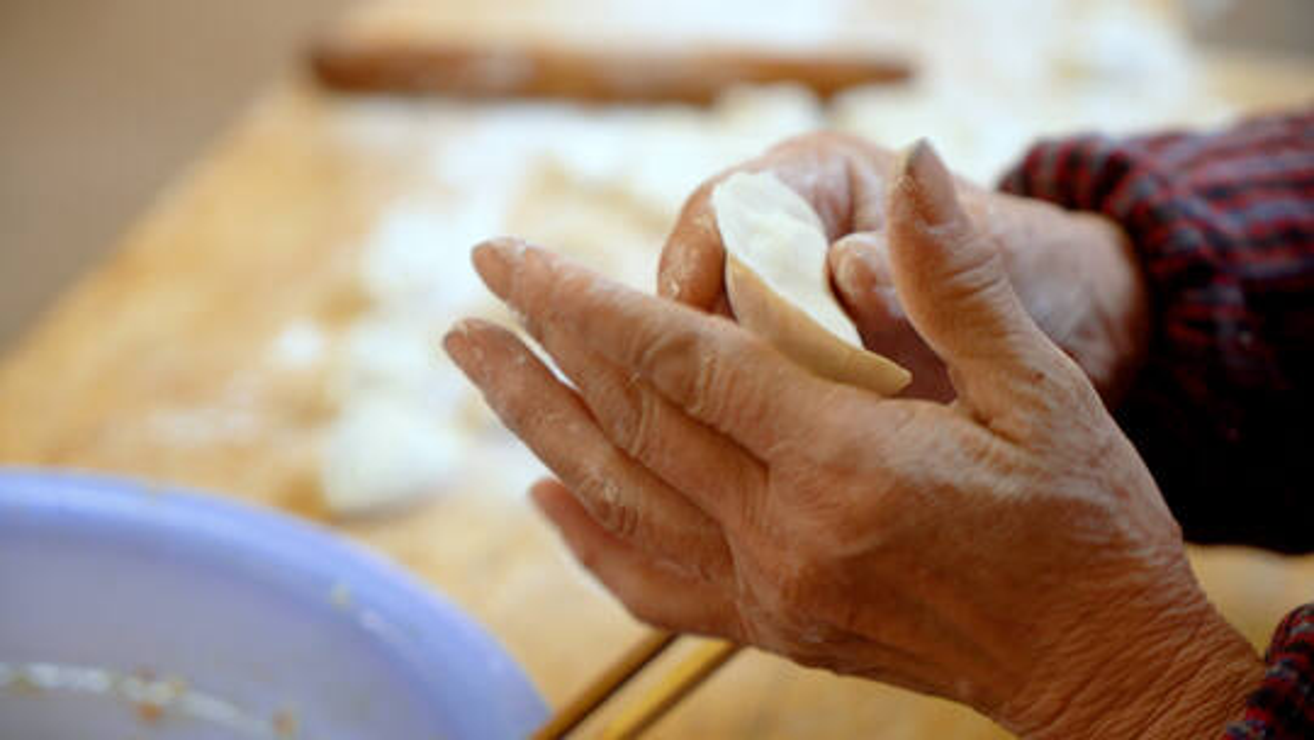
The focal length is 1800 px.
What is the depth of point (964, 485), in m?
0.368
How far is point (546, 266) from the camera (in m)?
0.392
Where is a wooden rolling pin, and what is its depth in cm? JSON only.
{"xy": [585, 69], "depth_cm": 84.7}
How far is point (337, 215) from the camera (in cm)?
76.7
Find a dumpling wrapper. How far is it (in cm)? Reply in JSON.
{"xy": [792, 283], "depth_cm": 40.2}
